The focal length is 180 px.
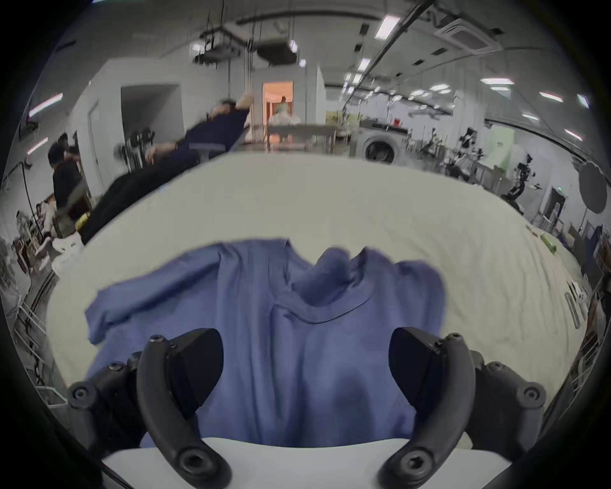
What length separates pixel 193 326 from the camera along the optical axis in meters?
0.16

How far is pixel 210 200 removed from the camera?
0.41m

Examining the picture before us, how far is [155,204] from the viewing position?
15.54 inches

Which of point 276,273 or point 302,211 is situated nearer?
point 276,273

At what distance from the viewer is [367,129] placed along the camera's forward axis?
1631 millimetres

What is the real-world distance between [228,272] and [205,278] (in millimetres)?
42

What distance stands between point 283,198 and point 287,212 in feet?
0.24

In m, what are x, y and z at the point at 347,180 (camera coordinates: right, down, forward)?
(0.134, -0.208, 0.552)

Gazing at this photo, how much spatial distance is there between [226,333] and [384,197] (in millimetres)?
477

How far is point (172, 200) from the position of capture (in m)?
0.41

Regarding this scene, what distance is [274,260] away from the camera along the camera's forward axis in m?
0.22

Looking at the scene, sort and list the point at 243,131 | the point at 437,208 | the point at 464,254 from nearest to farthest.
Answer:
1. the point at 464,254
2. the point at 437,208
3. the point at 243,131

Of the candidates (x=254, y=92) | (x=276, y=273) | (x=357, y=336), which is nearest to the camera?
(x=357, y=336)

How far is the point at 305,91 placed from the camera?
15.924 ft

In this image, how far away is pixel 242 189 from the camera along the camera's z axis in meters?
0.46

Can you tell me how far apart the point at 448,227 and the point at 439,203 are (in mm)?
171

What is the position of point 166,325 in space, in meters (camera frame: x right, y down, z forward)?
(-0.162, 0.094, 0.154)

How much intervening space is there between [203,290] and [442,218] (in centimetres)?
54.5

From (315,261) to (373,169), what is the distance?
2.127 ft

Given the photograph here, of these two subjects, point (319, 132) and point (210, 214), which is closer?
point (210, 214)

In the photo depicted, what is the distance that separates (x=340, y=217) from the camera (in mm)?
355

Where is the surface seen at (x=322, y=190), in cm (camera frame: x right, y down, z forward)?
(4.4, -14.7, 47.0)
